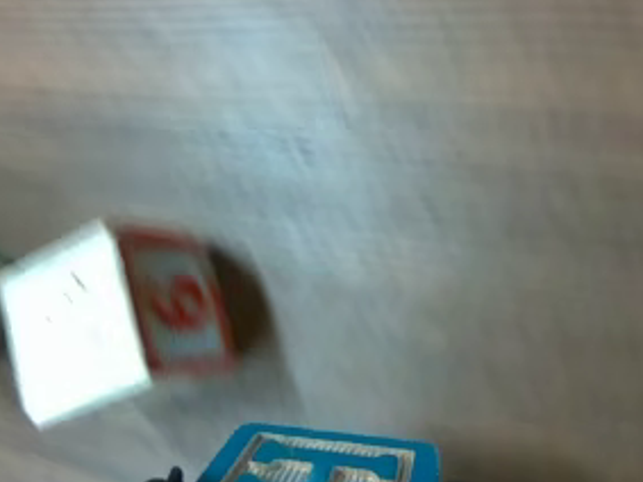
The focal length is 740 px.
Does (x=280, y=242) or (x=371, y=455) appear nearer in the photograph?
(x=371, y=455)

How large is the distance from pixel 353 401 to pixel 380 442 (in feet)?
0.140

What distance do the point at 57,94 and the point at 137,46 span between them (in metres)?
0.027

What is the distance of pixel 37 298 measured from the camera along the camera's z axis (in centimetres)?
14.0

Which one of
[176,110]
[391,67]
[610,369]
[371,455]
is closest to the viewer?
[371,455]

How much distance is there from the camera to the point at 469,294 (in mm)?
132

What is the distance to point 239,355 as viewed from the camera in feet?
0.500

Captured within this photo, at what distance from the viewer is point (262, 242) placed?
5.99 inches

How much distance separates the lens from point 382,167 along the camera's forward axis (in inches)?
5.57

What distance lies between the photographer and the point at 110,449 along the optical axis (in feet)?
0.545

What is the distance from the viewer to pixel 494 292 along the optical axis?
0.130 meters

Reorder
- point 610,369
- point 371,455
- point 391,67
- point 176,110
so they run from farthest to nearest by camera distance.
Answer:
point 176,110 → point 391,67 → point 610,369 → point 371,455

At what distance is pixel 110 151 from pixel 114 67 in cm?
2.0

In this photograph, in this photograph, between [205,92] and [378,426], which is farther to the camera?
[205,92]

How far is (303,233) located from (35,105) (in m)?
0.086

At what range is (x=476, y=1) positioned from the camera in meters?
0.136

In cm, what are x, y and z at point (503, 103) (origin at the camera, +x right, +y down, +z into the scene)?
(3.2, -2.5, 13.2)

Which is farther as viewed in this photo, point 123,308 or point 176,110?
point 176,110

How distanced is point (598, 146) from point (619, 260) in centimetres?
1.9

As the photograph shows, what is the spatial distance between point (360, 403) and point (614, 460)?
4.5 cm

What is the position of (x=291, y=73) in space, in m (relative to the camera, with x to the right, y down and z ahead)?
(-0.006, -0.035, 0.153)

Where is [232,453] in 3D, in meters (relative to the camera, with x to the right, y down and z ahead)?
(-0.012, 0.028, 0.096)

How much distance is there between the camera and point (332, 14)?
0.490ft
